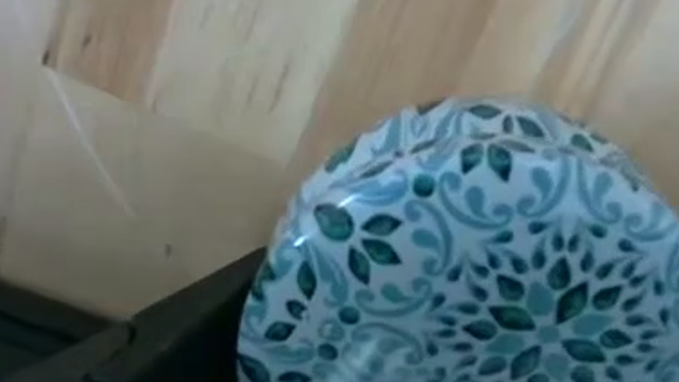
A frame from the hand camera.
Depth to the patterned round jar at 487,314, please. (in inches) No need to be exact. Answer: 3in
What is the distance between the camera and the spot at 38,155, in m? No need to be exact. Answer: 0.12m
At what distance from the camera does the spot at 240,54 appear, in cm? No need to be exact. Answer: 10cm
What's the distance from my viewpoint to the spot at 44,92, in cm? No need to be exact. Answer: 11cm
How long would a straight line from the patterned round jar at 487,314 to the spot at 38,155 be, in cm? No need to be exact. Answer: 9cm
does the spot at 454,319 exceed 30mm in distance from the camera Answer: yes
